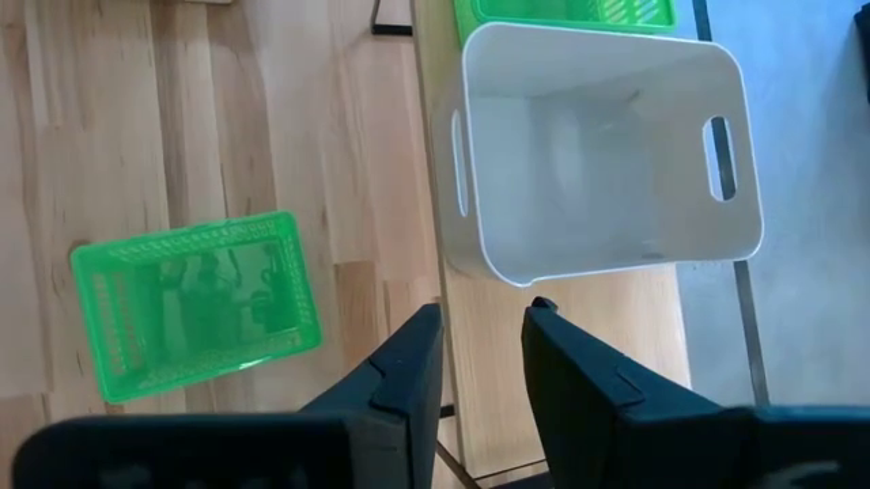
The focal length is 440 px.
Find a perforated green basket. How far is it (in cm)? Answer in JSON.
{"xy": [190, 319], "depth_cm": 37.6}
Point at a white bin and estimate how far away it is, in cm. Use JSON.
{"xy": [597, 150], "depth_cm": 34.1}
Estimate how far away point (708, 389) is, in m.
1.574
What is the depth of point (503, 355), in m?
0.303
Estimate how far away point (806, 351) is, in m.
1.747
